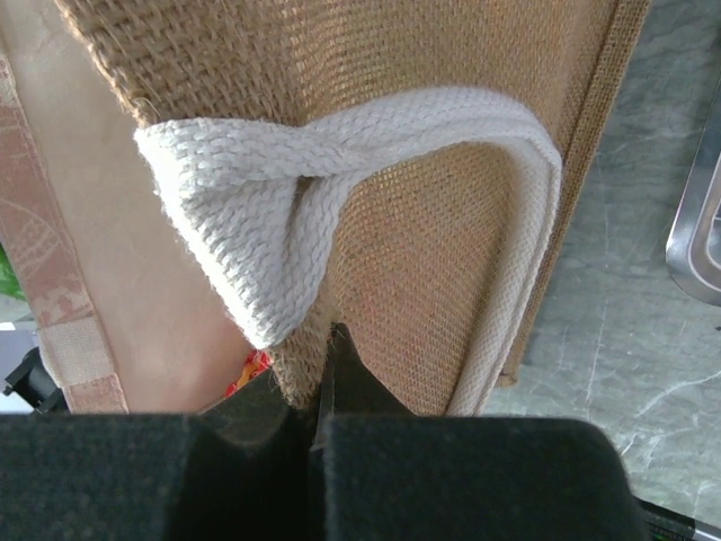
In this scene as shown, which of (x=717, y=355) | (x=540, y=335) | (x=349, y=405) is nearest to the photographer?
(x=349, y=405)

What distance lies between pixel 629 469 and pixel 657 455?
0.026 metres

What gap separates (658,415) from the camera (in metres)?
0.358

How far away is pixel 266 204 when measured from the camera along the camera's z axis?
3.32 inches

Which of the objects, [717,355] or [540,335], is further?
[540,335]

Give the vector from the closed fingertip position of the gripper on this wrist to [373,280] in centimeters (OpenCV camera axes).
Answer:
(1.5, -1.5, 0.1)

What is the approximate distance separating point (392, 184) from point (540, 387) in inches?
12.10

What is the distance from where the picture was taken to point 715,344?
31.9 centimetres

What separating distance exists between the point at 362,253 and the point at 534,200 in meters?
0.080

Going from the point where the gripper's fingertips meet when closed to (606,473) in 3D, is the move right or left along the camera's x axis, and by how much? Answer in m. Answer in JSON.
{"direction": "right", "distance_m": 0.026}

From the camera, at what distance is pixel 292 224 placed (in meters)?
0.092

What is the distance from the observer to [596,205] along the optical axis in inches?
12.47

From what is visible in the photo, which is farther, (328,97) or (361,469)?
(328,97)

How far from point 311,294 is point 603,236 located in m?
0.284

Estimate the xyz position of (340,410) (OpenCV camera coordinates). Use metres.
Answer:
(-0.003, 0.023, 0.080)

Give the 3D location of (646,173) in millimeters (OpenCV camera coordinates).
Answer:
(171, -58, 296)

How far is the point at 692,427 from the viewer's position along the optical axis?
13.78 inches

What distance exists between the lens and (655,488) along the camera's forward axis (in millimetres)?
384

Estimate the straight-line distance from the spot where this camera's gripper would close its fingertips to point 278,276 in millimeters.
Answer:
64

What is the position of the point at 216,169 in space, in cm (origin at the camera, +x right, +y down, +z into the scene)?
(-2.2, -1.6, 7.4)

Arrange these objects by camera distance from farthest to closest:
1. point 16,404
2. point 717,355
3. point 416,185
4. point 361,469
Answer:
point 16,404 → point 717,355 → point 416,185 → point 361,469

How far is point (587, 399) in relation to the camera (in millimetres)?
379

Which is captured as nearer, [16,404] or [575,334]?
[575,334]

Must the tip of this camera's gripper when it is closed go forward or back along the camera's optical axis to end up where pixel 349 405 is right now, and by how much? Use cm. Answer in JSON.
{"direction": "back", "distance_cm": 6.6}

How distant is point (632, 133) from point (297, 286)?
0.902 ft

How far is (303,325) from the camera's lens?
0.308 feet
